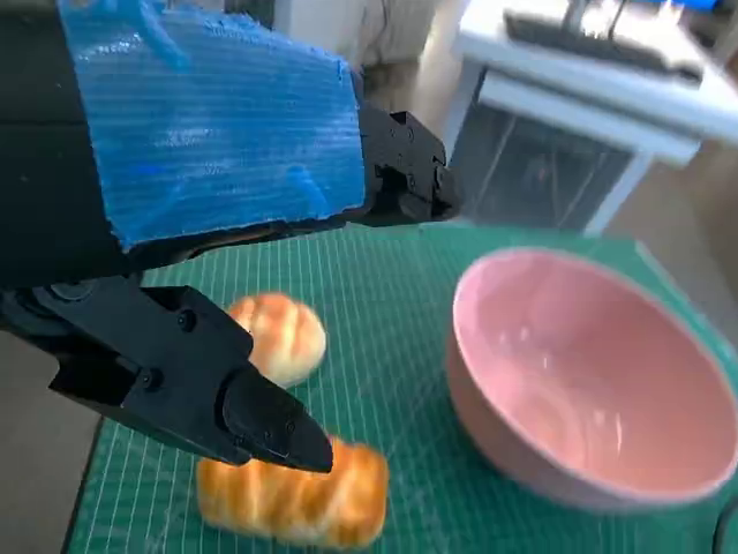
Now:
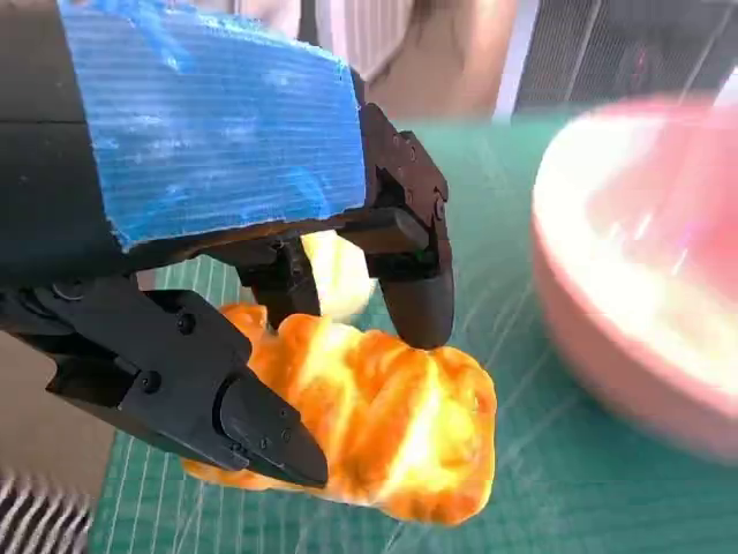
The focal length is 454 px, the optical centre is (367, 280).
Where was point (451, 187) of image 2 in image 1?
[386, 276]
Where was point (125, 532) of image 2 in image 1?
[97, 551]
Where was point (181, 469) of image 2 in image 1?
[151, 498]
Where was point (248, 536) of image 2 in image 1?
out of view
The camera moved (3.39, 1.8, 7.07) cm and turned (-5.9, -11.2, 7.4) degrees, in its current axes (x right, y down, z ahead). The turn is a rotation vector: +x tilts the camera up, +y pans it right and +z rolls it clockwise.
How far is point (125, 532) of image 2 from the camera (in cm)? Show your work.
Same point in image 1: (97, 551)
Lens distortion: small
Without the rotation = (97, 551) rotated by (5.9, 11.2, -7.4) degrees = (245, 495)
Disparity in x = 245 - 125 = 120 px
Pixels from centre = 245 - 367 = -122 px
Depth = (focal length * move right - pixels from centre * move ahead) / disparity = (454 * 3.39 - (-122) * 7.07) / 120 = (1539.06 - (-862.54)) / 120 = 2401.6 / 120 = 20.0 cm
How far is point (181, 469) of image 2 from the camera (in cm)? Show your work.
Same point in image 1: (151, 498)
Lens distortion: small
Without the rotation = (151, 498) rotated by (5.9, 11.2, -7.4) degrees = (281, 449)
Disparity in x = 281 - 181 = 100 px
Pixels from centre = 281 - 367 = -86 px
Depth = (focal length * move right - pixels from centre * move ahead) / disparity = (454 * 3.39 - (-86) * 7.07) / 100 = (1539.06 - (-608.02)) / 100 = 2147.08 / 100 = 21.5 cm
